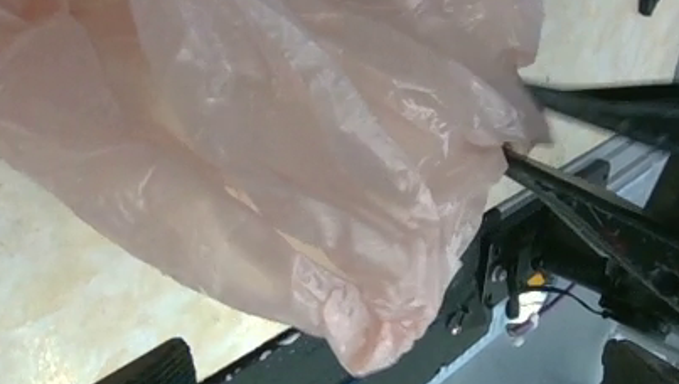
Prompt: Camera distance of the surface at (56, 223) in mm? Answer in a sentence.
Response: The surface at (56, 223) lies at roughly 262 mm from the camera.

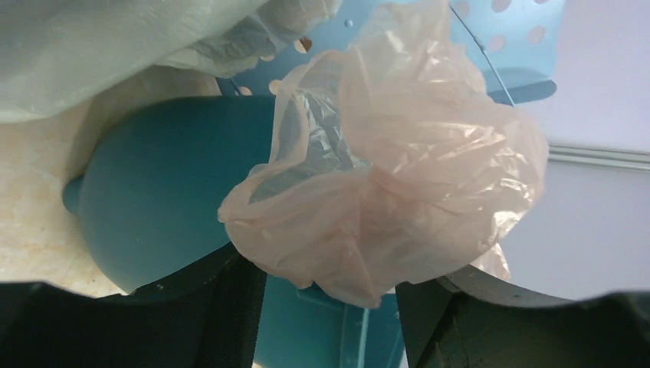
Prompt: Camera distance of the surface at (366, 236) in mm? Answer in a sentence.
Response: The surface at (366, 236) lies at roughly 90 mm from the camera.

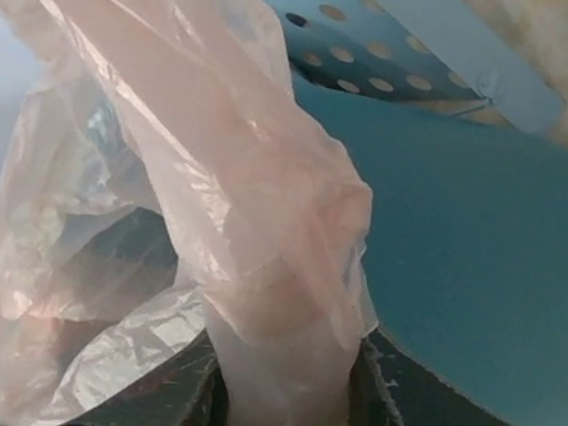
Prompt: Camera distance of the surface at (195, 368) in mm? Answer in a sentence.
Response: The surface at (195, 368) lies at roughly 99 mm from the camera.

